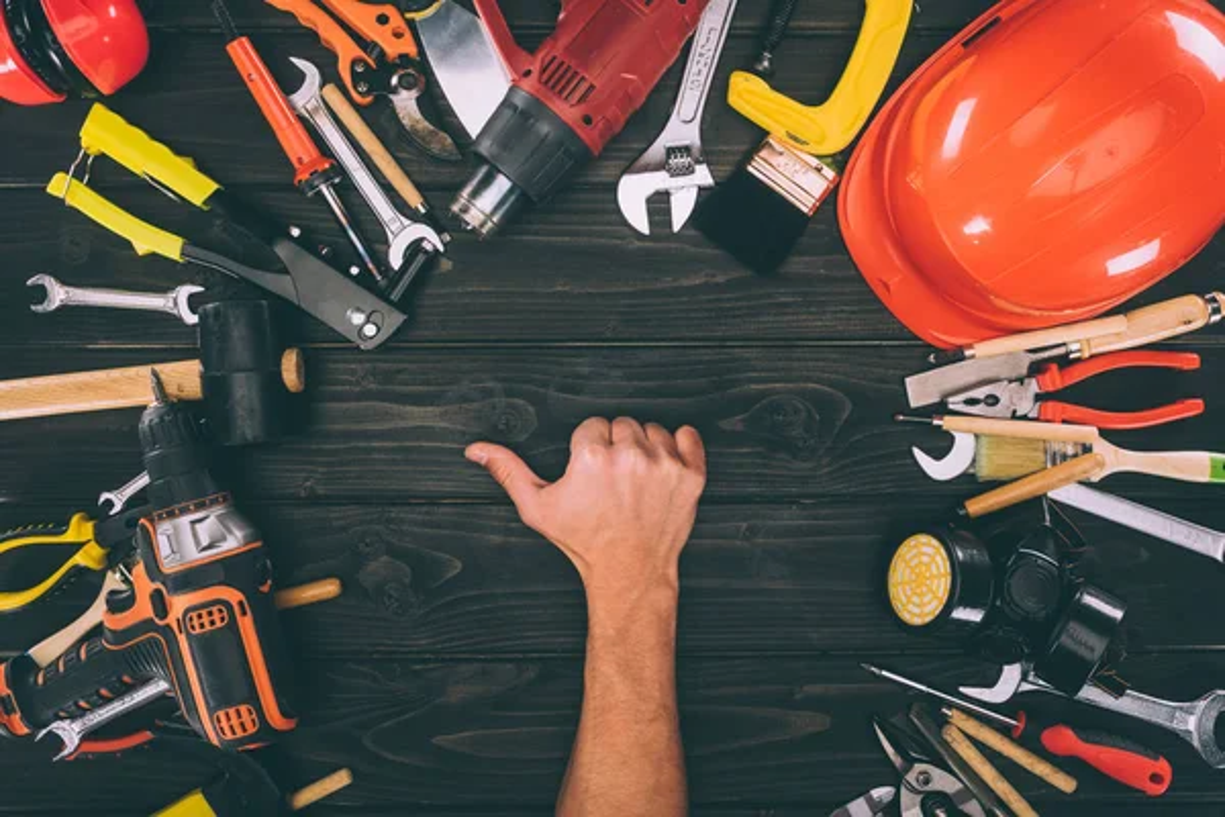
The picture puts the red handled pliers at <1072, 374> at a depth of 62.8 cm.
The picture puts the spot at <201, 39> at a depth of 64.0 cm.
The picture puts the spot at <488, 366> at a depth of 65.0 cm.
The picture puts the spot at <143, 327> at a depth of 64.3 cm.
